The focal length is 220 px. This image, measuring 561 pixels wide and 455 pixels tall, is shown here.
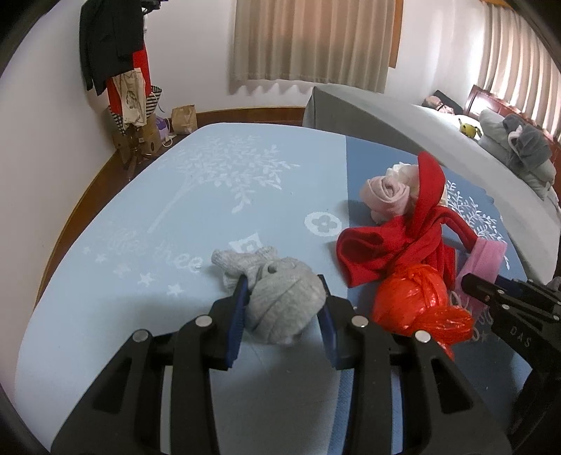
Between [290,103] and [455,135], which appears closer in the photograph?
[455,135]

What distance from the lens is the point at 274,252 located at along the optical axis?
13.5 centimetres

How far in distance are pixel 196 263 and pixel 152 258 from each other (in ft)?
0.14

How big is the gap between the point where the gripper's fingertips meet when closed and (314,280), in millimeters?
36

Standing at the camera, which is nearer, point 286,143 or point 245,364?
point 245,364

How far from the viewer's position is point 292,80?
163.4 cm

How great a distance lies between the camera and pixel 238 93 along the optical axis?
65.24 inches

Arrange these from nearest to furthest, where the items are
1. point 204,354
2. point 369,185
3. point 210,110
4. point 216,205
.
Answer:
point 204,354
point 369,185
point 216,205
point 210,110

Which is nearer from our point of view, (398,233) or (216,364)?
(216,364)

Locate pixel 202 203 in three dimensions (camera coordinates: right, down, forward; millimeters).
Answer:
(-81, -27, 204)

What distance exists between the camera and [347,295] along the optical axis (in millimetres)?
143

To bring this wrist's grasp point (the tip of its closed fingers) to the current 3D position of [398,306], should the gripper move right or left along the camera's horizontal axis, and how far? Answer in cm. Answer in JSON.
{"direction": "right", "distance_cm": 6.5}

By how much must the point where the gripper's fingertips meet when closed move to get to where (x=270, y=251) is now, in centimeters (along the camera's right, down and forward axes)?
(-0.8, -2.1, 0.4)

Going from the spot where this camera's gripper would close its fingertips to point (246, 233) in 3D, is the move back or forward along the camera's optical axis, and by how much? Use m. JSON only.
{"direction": "forward", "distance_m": 0.049}

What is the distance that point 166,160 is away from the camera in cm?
27.1

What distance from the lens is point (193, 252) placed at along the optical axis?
0.530ft

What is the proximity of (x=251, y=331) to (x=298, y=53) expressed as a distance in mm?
2075

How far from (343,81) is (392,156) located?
75.74 inches

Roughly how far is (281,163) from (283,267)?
19.0cm

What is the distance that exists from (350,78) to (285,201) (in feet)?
6.99

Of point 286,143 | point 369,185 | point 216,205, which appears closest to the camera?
point 369,185

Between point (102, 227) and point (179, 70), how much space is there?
6.355 feet

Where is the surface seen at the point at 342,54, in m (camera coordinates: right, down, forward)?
(0.549, -1.621, 1.438)

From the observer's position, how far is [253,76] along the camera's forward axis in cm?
150.9

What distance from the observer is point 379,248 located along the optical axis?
0.14 m

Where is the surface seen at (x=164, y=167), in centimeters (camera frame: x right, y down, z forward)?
(-16.3, -8.7, 25.7)

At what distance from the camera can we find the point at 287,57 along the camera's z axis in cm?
142.7
